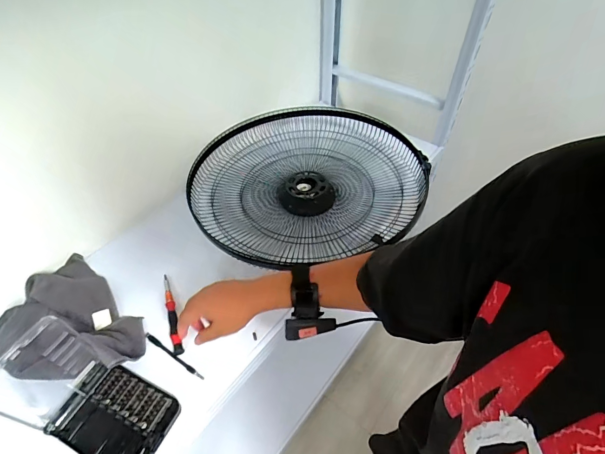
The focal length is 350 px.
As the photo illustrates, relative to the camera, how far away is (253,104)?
1216 mm

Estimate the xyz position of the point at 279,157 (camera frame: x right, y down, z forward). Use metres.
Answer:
(-0.057, -0.170, 0.848)

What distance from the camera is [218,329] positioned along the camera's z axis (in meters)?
0.470

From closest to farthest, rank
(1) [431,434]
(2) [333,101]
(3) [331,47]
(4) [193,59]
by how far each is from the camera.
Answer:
(1) [431,434], (3) [331,47], (4) [193,59], (2) [333,101]

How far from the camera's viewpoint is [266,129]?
892 millimetres

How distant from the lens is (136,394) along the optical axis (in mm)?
502

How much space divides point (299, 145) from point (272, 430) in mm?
1033

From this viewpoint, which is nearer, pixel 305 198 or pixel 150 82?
pixel 305 198

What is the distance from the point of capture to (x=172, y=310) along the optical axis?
0.599 metres

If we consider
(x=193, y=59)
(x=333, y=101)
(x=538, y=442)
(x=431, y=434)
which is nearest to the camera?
(x=538, y=442)

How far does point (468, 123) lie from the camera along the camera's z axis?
93.0 centimetres

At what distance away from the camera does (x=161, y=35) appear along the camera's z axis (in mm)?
910

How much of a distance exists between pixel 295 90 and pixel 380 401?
1.197 meters

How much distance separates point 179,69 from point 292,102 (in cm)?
37.3

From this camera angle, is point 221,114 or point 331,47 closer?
point 331,47

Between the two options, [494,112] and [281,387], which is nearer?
[494,112]

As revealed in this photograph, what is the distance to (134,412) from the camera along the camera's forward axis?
0.484 metres

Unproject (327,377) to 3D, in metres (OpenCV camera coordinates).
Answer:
(0.098, 0.583, 1.343)

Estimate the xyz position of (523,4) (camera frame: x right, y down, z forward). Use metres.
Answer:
(0.513, -0.515, 0.802)

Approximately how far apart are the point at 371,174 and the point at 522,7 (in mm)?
528

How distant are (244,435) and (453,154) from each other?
3.822ft

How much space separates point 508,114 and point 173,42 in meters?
0.962

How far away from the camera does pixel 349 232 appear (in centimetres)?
70.8
